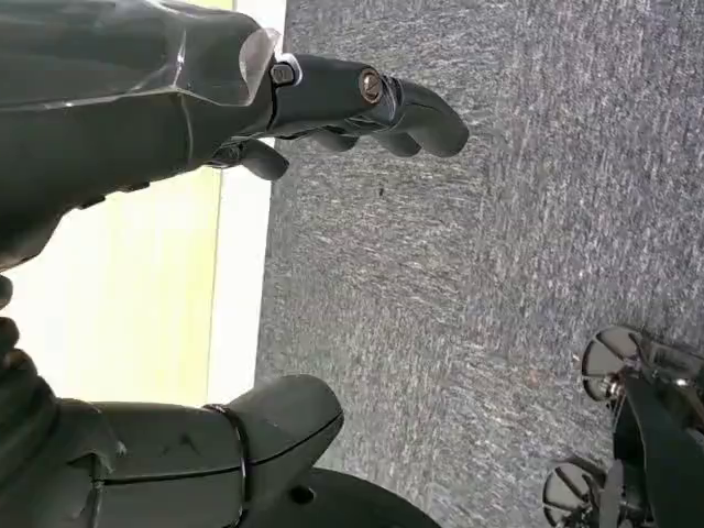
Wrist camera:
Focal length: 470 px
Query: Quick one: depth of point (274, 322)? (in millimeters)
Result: Its depth is about 906 mm.
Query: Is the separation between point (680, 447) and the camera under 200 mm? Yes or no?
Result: No
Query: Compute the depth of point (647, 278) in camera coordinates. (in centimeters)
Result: Somewhere near 41.9 cm.
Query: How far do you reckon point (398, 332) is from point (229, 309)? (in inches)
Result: Approximately 15.2 in.
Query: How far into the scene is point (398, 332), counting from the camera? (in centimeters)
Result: That's 66.4 cm.
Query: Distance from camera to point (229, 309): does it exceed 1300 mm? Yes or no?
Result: No
